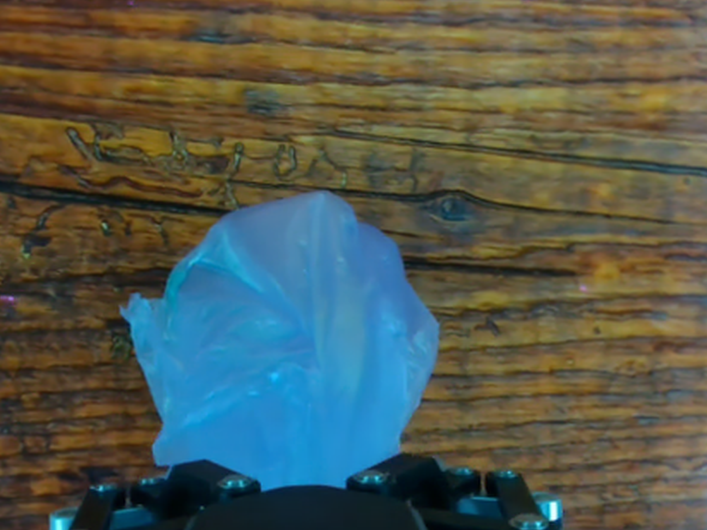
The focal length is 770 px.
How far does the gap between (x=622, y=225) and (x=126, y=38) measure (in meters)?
0.423

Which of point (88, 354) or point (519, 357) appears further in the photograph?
point (519, 357)

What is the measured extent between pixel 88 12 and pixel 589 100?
0.397m

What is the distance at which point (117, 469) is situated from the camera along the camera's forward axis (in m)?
0.624

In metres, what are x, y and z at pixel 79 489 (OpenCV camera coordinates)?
(-0.224, 0.184, 0.625)

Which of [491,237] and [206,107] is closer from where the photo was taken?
[206,107]

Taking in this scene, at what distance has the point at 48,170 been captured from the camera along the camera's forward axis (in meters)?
0.590

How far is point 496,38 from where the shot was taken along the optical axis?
2.031 feet

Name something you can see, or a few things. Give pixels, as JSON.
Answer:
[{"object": "crumpled bag", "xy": [287, 345]}]

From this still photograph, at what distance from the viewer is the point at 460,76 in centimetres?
61.9

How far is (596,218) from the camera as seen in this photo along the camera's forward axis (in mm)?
648

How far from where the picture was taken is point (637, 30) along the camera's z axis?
631 mm

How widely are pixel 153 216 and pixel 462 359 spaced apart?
0.278 m

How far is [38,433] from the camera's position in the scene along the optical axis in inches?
24.15

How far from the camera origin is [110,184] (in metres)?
0.597

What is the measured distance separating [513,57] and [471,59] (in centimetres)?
3.4

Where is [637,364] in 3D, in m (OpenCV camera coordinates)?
(0.238, 0.084, 0.669)

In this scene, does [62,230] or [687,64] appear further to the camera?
[687,64]
